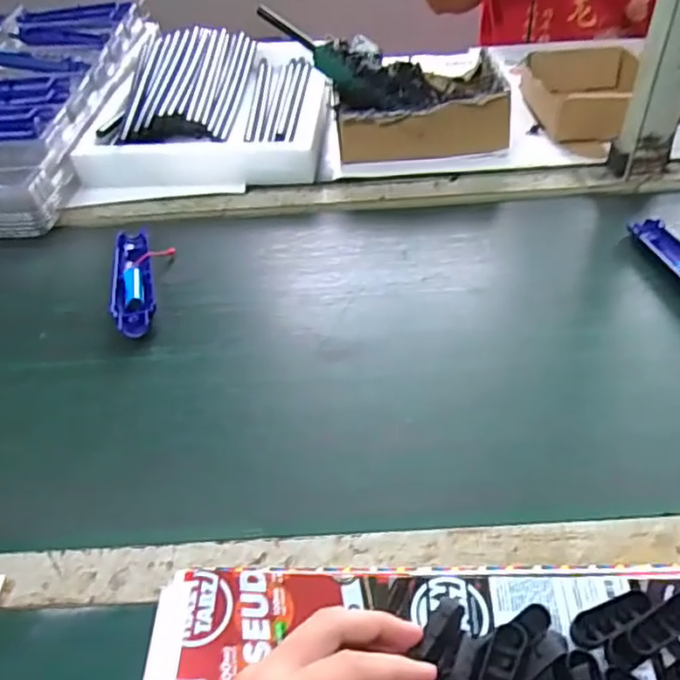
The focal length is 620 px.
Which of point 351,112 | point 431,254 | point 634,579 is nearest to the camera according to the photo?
point 634,579

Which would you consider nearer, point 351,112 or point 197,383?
point 197,383

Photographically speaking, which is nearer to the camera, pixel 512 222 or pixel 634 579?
pixel 634 579

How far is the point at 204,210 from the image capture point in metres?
0.713

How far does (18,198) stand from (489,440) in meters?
0.562

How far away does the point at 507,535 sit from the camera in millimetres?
396

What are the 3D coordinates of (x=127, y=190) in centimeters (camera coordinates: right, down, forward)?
(-25.5, -18.0, 73.7)

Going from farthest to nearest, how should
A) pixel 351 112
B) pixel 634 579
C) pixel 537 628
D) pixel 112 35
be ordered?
pixel 112 35 → pixel 351 112 → pixel 634 579 → pixel 537 628

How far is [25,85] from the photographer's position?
2.811 ft

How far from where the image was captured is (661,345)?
1.756 feet

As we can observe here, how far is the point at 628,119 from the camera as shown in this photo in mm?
682

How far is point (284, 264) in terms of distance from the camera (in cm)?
64.1

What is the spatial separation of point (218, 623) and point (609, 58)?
0.876 metres

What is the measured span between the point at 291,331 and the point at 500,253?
8.97 inches

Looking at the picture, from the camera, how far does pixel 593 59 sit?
33.83 inches

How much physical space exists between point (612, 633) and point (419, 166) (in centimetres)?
56.4

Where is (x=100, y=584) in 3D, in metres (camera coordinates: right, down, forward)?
(-0.150, 0.153, 0.385)

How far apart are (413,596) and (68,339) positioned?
1.272 feet

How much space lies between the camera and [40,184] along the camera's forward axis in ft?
2.242

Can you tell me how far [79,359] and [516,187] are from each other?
50.3 centimetres

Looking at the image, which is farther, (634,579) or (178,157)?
(178,157)

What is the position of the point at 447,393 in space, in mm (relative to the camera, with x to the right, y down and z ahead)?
(86, 43, 491)

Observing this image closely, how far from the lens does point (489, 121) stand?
28.53 inches
